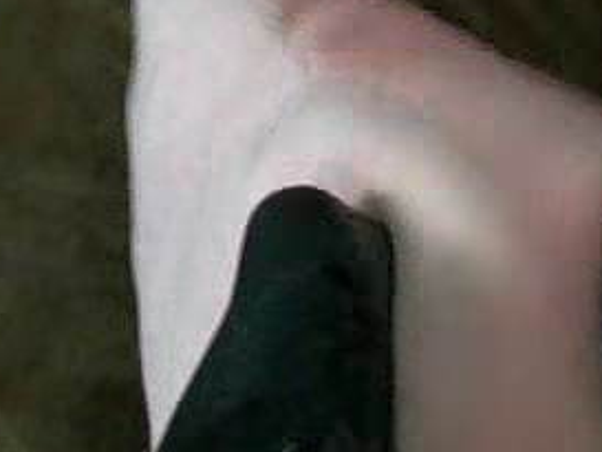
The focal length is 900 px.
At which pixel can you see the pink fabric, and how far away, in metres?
[468, 179], 0.084 metres

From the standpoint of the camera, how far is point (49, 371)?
2.087ft

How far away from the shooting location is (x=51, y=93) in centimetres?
61.4

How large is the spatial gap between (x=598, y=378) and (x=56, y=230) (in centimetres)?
58.6

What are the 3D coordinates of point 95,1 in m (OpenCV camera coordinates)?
(-0.130, -0.145, 0.592)

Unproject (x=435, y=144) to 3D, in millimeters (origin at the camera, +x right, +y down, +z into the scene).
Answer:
(14, -8, 90)

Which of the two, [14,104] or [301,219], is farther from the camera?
[14,104]

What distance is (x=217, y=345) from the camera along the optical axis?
0.245 feet

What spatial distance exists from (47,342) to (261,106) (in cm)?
51.0

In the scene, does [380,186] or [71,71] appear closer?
[380,186]

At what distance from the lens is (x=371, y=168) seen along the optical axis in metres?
0.09

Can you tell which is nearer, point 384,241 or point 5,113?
point 384,241

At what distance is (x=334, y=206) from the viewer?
0.09m

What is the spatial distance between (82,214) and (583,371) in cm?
58.0

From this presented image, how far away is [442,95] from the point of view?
0.330 feet

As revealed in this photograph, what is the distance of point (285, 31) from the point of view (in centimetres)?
18.3

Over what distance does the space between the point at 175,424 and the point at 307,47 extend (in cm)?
10.2

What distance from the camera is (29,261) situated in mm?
629
